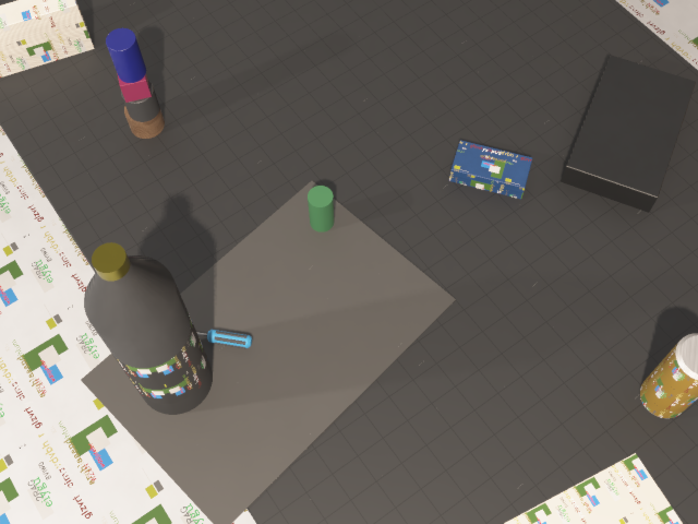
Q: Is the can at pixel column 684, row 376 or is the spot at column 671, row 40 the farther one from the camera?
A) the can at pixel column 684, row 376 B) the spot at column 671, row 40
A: B) the spot at column 671, row 40
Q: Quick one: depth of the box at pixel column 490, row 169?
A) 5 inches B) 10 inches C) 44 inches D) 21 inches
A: C) 44 inches
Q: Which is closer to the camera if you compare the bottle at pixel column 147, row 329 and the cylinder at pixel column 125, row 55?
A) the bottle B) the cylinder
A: A) the bottle
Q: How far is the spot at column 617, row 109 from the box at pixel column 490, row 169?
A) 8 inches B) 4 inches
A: A) 8 inches
